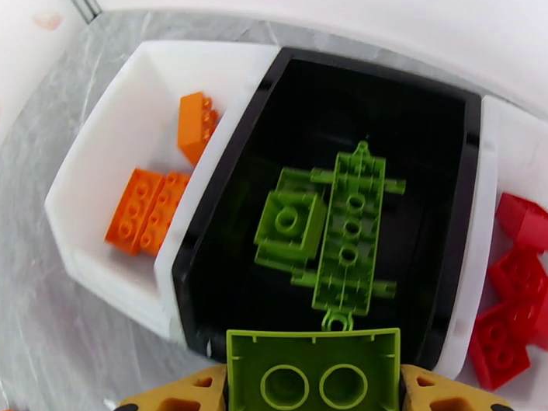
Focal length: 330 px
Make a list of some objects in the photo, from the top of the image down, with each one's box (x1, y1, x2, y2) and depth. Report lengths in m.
1. white plastic bin: [45, 41, 279, 343]; 0.214 m
2. black plastic bin: [172, 48, 481, 369]; 0.201 m
3. orange toy brick: [178, 92, 218, 166]; 0.217 m
4. orange toy brick: [106, 169, 165, 256]; 0.219 m
5. orange toy brick: [140, 172, 190, 256]; 0.214 m
6. red toy brick: [487, 246, 546, 301]; 0.170 m
7. red toy brick: [506, 300, 539, 345]; 0.144 m
8. red toy brick: [469, 303, 530, 391]; 0.157 m

